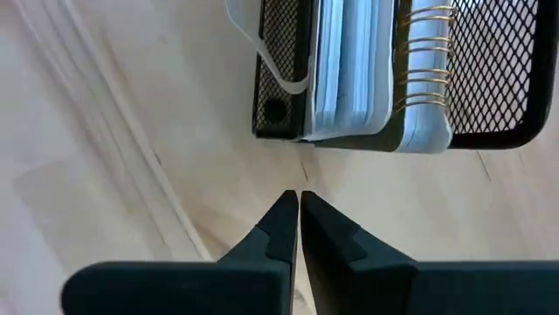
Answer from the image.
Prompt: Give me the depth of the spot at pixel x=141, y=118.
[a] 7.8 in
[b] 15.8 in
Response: a

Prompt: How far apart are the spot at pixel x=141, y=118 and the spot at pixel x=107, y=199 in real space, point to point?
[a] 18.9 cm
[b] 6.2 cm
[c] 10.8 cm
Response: b

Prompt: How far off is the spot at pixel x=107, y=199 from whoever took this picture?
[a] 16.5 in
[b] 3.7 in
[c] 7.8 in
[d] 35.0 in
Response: c

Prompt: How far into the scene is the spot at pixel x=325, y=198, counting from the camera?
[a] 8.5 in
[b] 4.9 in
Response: a

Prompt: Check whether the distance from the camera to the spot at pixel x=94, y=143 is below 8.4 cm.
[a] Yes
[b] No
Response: b

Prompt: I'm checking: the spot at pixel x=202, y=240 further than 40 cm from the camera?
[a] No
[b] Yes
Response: a

